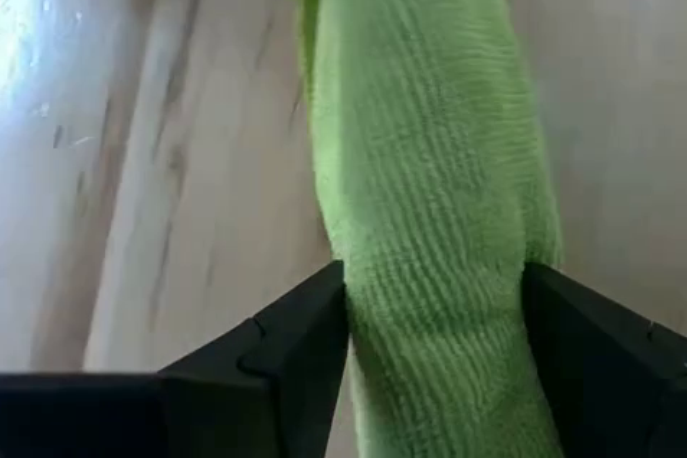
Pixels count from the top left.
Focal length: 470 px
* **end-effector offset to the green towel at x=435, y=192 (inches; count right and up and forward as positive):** -0.1, 1.0, -0.4
